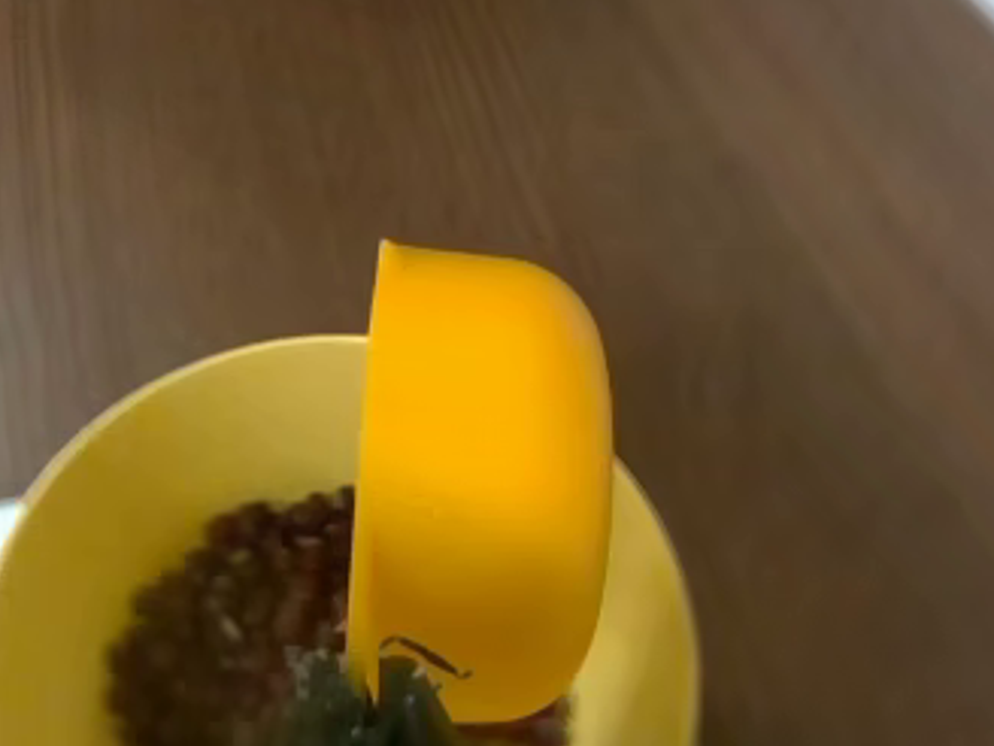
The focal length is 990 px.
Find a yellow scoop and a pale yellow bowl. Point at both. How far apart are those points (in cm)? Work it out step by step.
Yellow scoop: at (483, 432), depth ≈ 10.9 cm
Pale yellow bowl: at (234, 435), depth ≈ 20.8 cm
Offset in the image plane ≈ 4.2 cm
Depth offset = 20.8 - 10.9 = 9.9 cm
Total distance = sqrt(offset in the image plane^2 + depth offset^2) = sqrt(4.2^2 + 9.9^2) = 10.8 cm
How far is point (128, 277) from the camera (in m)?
0.325
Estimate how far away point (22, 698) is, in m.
0.167
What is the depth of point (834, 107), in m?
0.390
